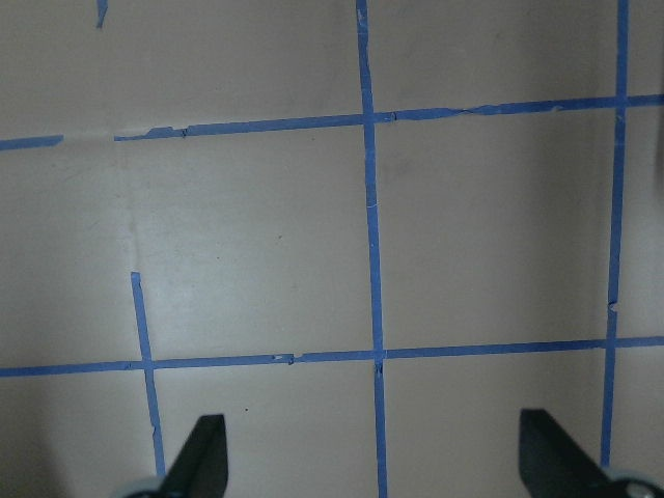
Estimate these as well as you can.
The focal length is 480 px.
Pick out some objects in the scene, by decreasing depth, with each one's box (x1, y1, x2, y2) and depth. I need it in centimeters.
- blue tape strip: [0, 361, 144, 378], 51.7 cm
- blue tape strip: [131, 272, 165, 476], 51.3 cm
- blue tape strip: [616, 336, 664, 348], 49.4 cm
- blue tape strip: [0, 135, 64, 151], 47.8 cm

